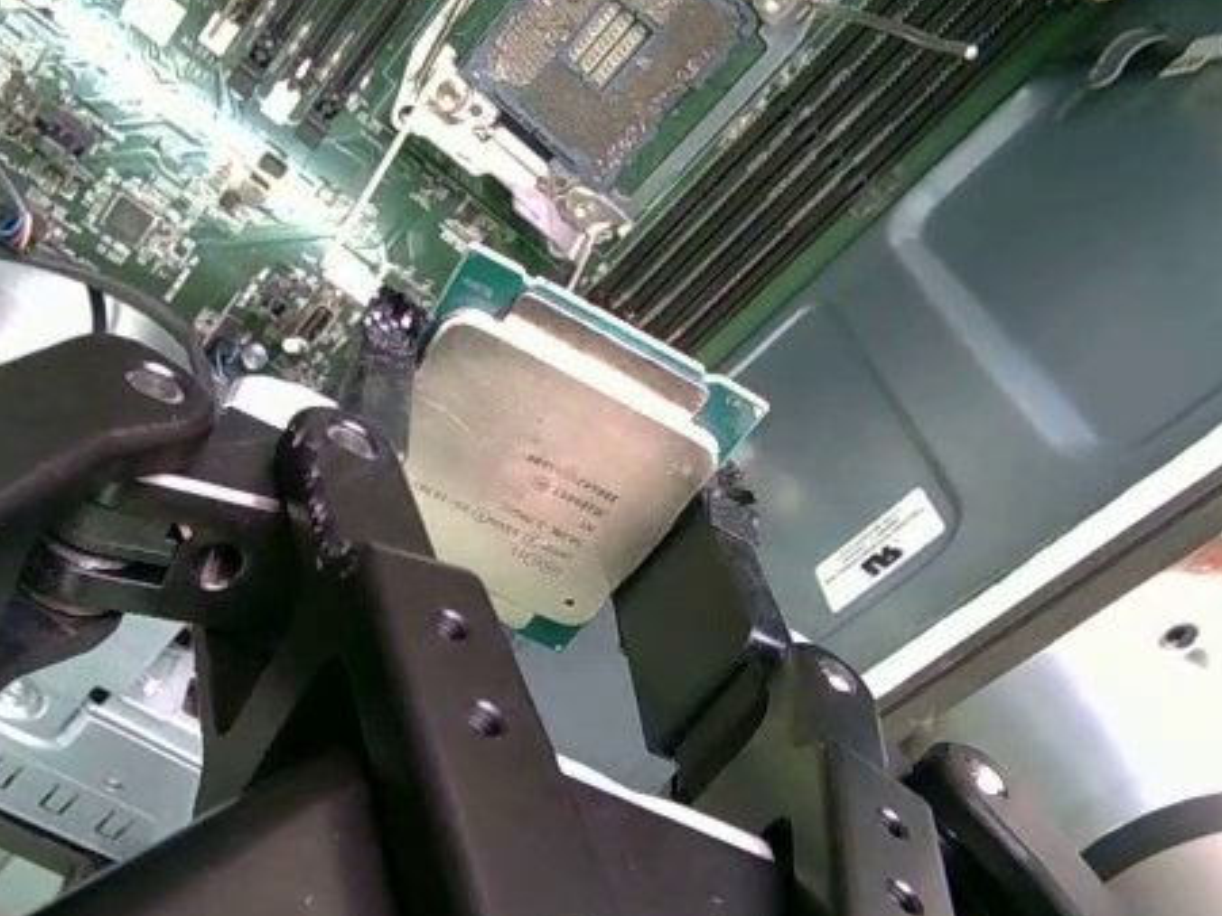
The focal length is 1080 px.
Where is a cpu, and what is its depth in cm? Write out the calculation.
Pixel: (559, 459)
Edge pixels: (412, 388), (667, 530)
Size in the image = √((667 - 412)² + (530 - 388)²) = 292 px
Actual size ≈ 4.1 cm
Depth = focal length × actual size / size in the image = 1080 × 4.1 / 292 = 15.2 cm
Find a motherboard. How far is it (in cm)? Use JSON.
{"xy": [188, 77], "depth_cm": 28.2}
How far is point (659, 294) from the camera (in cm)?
31.3
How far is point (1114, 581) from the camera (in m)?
0.184
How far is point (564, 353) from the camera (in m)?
0.139
